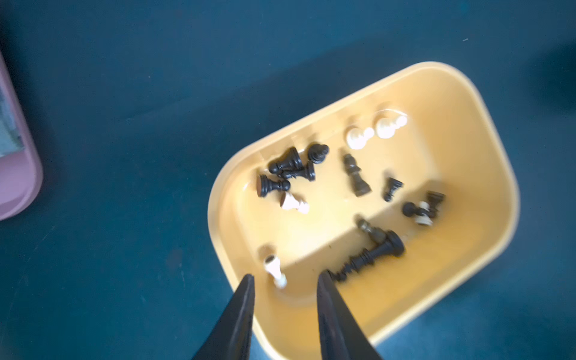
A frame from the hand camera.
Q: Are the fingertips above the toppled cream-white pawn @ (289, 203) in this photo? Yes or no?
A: no
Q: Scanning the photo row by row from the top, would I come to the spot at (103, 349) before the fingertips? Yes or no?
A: no
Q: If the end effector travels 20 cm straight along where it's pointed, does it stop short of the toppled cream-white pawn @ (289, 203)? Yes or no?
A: no
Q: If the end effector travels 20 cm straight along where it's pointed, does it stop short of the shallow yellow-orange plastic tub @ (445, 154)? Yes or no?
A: no
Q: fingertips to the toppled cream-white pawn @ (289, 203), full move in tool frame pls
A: right 0.3 cm, then down 2.3 cm, then forward 10.2 cm
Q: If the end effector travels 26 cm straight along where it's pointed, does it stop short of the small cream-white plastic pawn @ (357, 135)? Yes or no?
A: no
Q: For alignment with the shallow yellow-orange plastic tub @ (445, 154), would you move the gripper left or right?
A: right
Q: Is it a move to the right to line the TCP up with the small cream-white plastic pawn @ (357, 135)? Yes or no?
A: yes
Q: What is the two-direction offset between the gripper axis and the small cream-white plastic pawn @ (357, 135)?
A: right 7.4 cm, then up 2.8 cm
